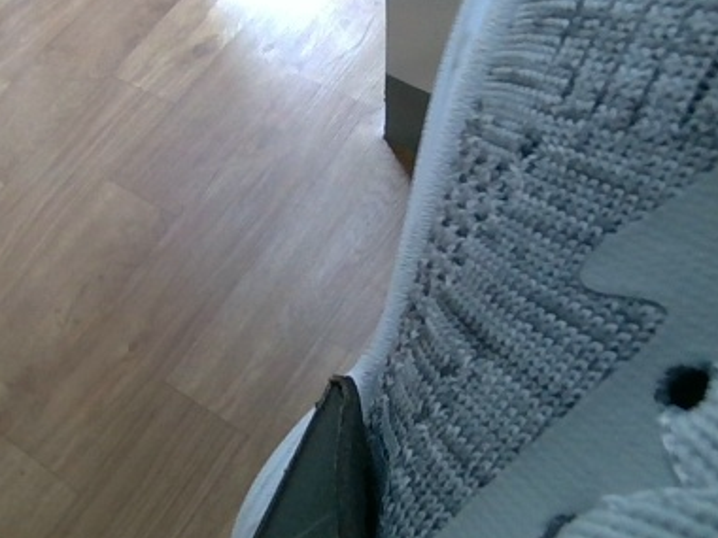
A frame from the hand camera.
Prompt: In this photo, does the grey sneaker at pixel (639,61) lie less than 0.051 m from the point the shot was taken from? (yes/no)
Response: no

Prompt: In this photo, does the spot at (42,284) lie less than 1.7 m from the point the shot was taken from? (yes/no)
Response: yes

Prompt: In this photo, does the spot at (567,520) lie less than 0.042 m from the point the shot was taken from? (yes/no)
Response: no

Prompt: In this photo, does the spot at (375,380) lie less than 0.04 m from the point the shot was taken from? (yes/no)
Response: no

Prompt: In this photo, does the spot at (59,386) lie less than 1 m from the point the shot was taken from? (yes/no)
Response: yes

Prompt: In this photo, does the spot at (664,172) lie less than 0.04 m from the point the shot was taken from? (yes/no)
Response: no

